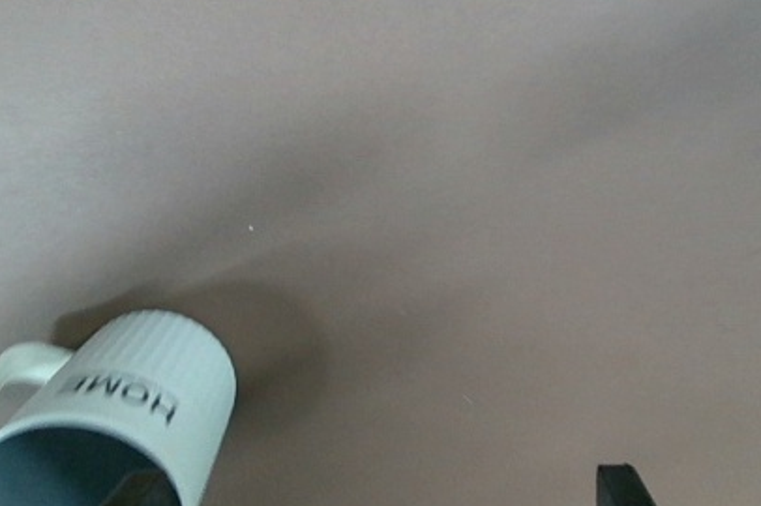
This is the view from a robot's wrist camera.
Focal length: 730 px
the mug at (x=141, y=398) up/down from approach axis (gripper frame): down by 3 centimeters
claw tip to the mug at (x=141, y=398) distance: 16 centimeters
